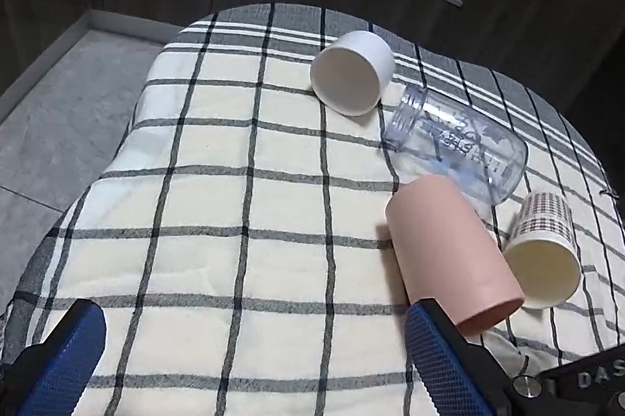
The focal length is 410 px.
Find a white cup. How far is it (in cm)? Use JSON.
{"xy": [352, 70], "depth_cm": 34.0}
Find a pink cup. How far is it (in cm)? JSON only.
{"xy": [452, 254], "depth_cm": 22.9}
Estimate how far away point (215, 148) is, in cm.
32.5
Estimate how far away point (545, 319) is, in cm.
27.9
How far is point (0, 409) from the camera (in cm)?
6.2
